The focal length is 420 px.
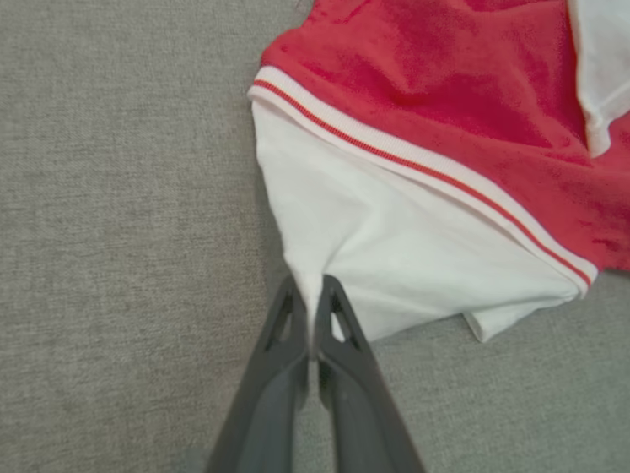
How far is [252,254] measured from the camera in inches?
5.96

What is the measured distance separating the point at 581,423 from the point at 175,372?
15.6 centimetres

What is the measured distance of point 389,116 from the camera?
0.573 feet

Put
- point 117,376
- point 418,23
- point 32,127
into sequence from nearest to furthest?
point 117,376
point 32,127
point 418,23

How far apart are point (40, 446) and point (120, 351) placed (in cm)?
3.1

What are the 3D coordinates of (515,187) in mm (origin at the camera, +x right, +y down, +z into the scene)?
(84, -21, 173)

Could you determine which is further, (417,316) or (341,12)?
(341,12)

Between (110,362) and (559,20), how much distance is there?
22.0 centimetres

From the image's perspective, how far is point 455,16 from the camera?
0.559 feet

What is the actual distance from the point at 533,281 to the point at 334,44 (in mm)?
125

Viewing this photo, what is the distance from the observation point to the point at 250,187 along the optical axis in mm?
161

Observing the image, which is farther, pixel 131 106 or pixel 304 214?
pixel 131 106

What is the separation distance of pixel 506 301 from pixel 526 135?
7.6 cm

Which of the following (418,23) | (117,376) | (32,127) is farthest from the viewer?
(418,23)

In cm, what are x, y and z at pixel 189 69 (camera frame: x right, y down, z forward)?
(-5.3, -7.1, 17.5)

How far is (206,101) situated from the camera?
171 mm

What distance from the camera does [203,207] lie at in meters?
0.152

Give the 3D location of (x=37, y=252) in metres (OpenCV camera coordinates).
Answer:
(-0.089, 0.005, 0.133)

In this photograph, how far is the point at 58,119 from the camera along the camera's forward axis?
152 mm

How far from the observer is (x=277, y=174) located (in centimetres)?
14.8

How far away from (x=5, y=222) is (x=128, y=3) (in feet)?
0.372

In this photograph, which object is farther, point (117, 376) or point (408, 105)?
point (408, 105)

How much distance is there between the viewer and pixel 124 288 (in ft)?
0.445
